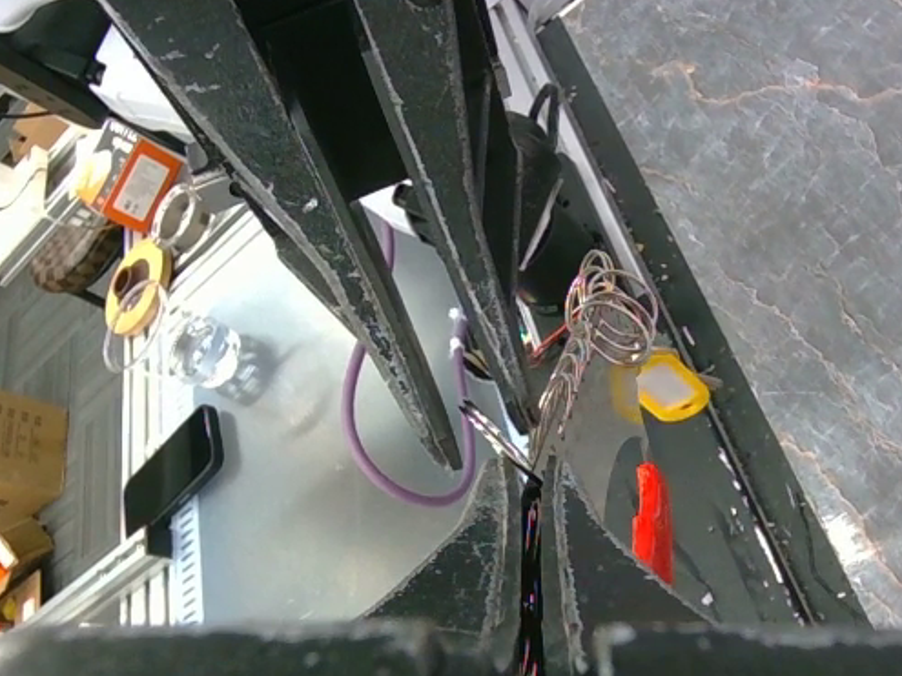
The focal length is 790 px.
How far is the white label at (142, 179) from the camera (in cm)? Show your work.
Real span: about 7.5 cm
Edge pixels: (125, 214), (153, 159)
Span in the image = sqrt((153 - 125)^2 + (214 - 159)^2) = 62 px
Distance = focal length * real span / span in the image = 790 * 7.5 / 62 = 95.6 cm
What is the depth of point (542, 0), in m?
0.672
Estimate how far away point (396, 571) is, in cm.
55.2
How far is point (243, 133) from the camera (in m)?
0.132
